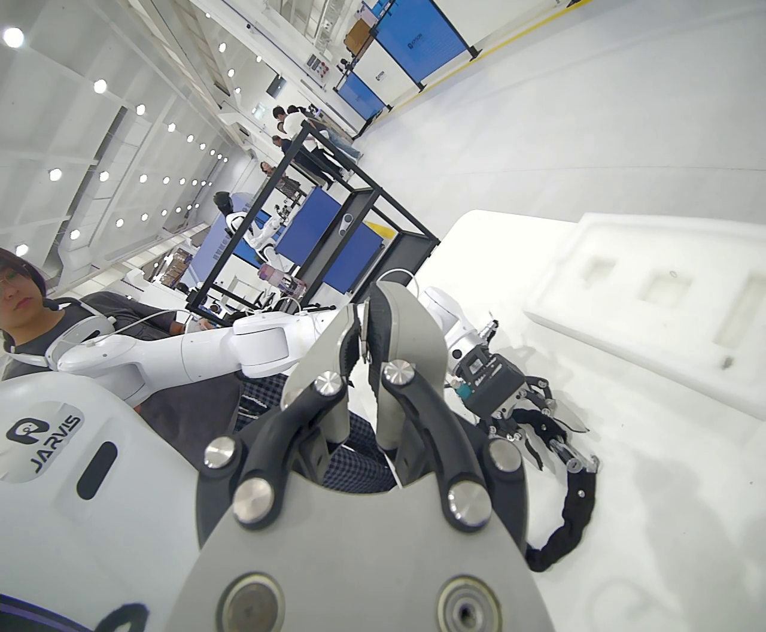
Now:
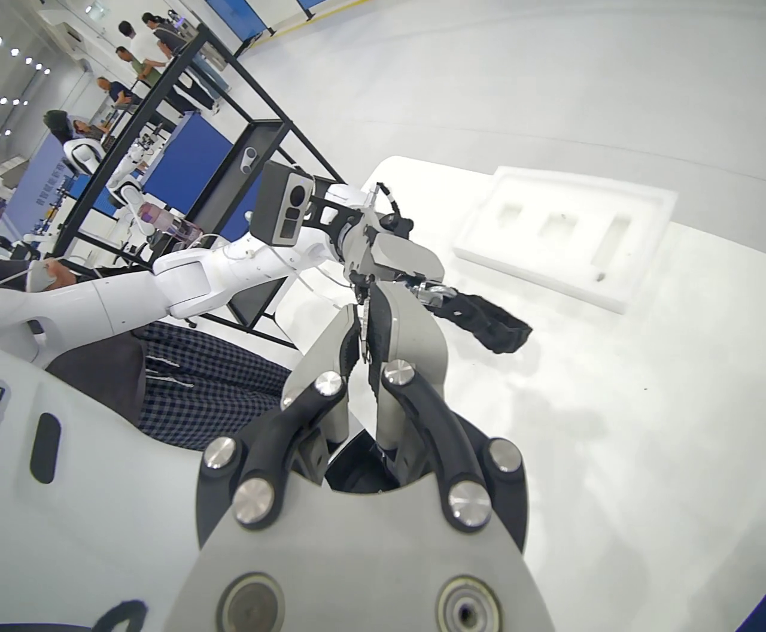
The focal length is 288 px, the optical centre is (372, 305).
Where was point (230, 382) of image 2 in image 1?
hidden
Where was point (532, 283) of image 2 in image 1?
[630, 363]
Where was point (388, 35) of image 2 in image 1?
[493, 89]
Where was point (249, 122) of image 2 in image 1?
[351, 192]
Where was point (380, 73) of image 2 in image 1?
[484, 126]
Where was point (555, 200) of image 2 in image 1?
[660, 253]
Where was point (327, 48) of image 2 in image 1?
[436, 113]
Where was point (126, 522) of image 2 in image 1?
[141, 550]
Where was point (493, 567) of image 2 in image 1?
on the gripper
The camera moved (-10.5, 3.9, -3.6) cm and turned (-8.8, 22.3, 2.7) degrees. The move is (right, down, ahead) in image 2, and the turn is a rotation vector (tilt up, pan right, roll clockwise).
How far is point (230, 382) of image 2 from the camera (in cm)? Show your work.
Same point in image 1: hidden, so can't triangulate
Estimated depth: about 94.2 cm
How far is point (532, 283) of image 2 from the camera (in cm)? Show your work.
Same point in image 1: (630, 363)
Lens distortion: too large to triangulate
Estimated depth: about 50.4 cm
